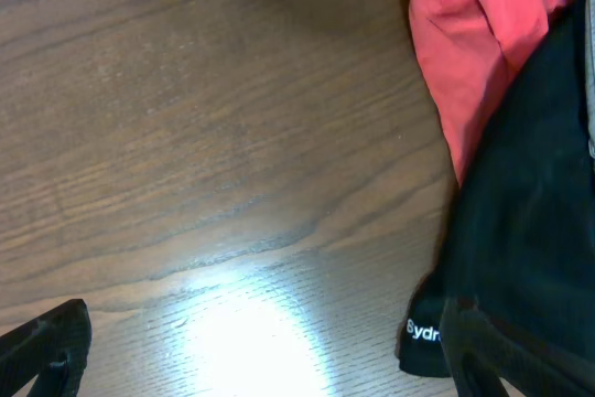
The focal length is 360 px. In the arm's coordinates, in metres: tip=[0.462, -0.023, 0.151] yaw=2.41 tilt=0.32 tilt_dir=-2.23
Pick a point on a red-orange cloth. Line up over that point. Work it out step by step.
Red-orange cloth: at (477, 36)
Going straight down, the gripper lands at: (269, 222)
Error right in the picture ~ 0.133 m
Error up in the picture ~ 0.123 m
Picture right, in the arm's axes = (cos(yaw), sin(yaw)) = (cos(2.41), sin(2.41)) = (-0.744, 0.668)
Picture up, in the arm's axes = (-sin(yaw), cos(yaw)) = (-0.668, -0.744)
Move = error right * picture right + error up * picture up = 0.133 * (-0.744, 0.668) + 0.123 * (-0.668, -0.744) = (-0.181, -0.003) m
Goal = tip + move = (0.462, -0.023) + (-0.181, -0.003) = (0.281, -0.026) m
Distance to move = sqrt((-0.181)**2 + (-0.003)**2) = 0.181 m
Lined up before moving (within 0.02 m)? 0.181 >= 0.02, so no
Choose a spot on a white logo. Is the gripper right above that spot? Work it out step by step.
White logo: at (428, 332)
Going straight down, the gripper lands at: (269, 222)
Error right in the picture ~ 0.113 m
Error up in the picture ~ -0.077 m
Picture right, in the arm's axes = (cos(yaw), sin(yaw)) = (cos(2.41), sin(2.41)) = (-0.744, 0.668)
Picture up, in the arm's axes = (-sin(yaw), cos(yaw)) = (-0.668, -0.744)
Move = error right * picture right + error up * picture up = 0.113 * (-0.744, 0.668) + (-0.077) * (-0.668, -0.744) = (-0.033, 0.133) m
Goal = tip + move = (0.462, -0.023) + (-0.033, 0.133) = (0.429, 0.110) m
Distance to move = sqrt((-0.033)**2 + 0.133**2) = 0.137 m
Lined up (within 0.02 m)? 0.137 >= 0.02, so no
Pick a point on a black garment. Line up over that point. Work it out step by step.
Black garment: at (519, 264)
Going straight down, the gripper lands at: (269, 222)
Error right in the picture ~ 0.170 m
Error up in the picture ~ -0.025 m
Picture right, in the arm's axes = (cos(yaw), sin(yaw)) = (cos(2.41), sin(2.41)) = (-0.744, 0.668)
Picture up, in the arm's axes = (-sin(yaw), cos(yaw)) = (-0.668, -0.744)
Move = error right * picture right + error up * picture up = 0.170 * (-0.744, 0.668) + (-0.025) * (-0.668, -0.744) = (-0.110, 0.132) m
Goal = tip + move = (0.462, -0.023) + (-0.110, 0.132) = (0.352, 0.109) m
Distance to move = sqrt((-0.110)**2 + 0.132**2) = 0.172 m
Lined up before moving (within 0.02 m)? 0.172 >= 0.02, so no
